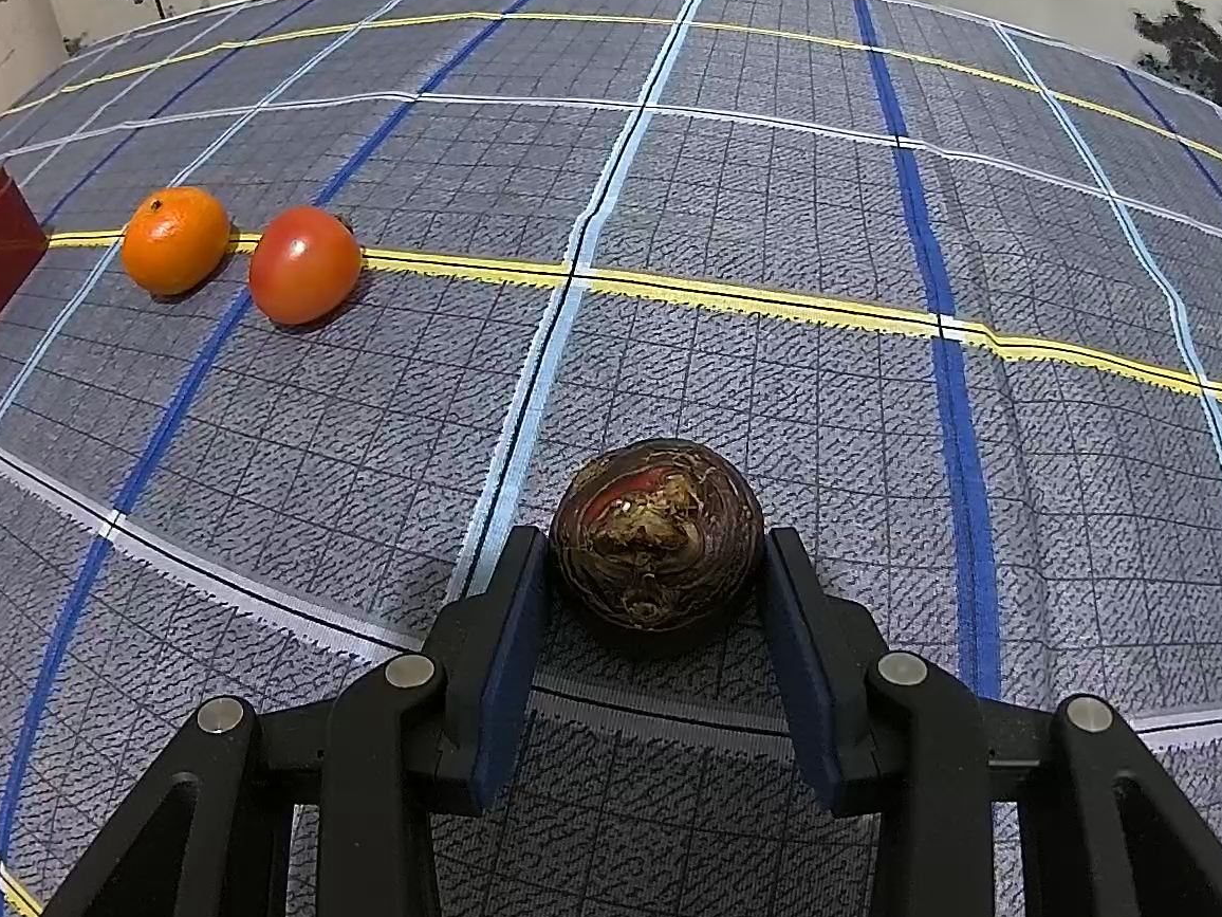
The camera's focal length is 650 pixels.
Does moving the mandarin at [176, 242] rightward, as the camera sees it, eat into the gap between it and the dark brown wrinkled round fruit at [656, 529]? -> yes
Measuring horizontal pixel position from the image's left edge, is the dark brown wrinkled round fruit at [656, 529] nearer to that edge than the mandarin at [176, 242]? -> no
